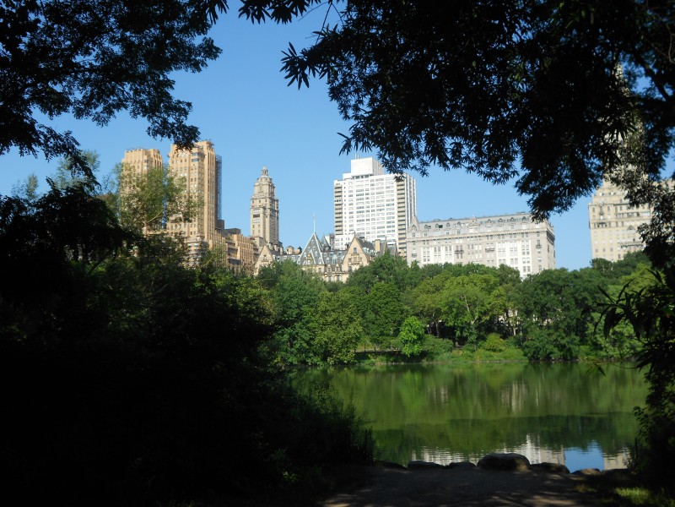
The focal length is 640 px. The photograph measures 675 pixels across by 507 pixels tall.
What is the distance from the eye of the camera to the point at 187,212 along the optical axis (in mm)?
24984

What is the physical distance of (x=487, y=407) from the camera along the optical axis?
23703 millimetres

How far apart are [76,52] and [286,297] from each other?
132 feet

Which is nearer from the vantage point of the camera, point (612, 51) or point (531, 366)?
point (612, 51)

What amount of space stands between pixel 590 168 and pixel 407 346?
1829 inches

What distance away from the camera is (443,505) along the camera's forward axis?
6.74 m

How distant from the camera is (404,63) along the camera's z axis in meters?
6.54

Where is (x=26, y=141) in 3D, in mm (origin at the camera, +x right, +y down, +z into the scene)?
(-3604, -1296, 7406)

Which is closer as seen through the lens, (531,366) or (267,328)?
(267,328)

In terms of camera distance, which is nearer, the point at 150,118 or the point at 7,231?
the point at 7,231

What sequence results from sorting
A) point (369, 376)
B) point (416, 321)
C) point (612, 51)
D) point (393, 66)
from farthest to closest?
point (416, 321), point (369, 376), point (393, 66), point (612, 51)

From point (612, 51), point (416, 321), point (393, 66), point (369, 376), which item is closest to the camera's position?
point (612, 51)

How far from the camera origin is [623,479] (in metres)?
7.73

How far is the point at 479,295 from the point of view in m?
55.3

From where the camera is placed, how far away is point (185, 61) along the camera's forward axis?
29.7 feet

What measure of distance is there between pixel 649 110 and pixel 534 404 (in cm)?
2023

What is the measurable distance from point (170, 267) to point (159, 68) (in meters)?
12.0

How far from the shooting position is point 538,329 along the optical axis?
49281 mm

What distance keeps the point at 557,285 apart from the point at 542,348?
584cm

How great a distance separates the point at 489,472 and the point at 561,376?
2862cm

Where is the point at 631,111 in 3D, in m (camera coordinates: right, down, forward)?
(2.79, -1.35, 6.06)

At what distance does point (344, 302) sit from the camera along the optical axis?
2085 inches

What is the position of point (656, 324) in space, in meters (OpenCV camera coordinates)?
(3.07, 0.69, 6.16)
